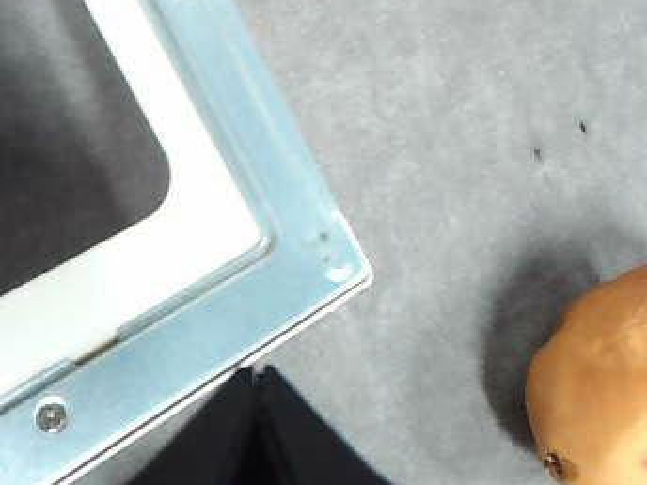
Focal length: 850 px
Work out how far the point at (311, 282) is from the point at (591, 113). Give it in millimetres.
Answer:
about 167 mm
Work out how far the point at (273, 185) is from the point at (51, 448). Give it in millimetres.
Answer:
about 79 mm
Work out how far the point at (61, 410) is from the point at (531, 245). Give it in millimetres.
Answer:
about 187 mm
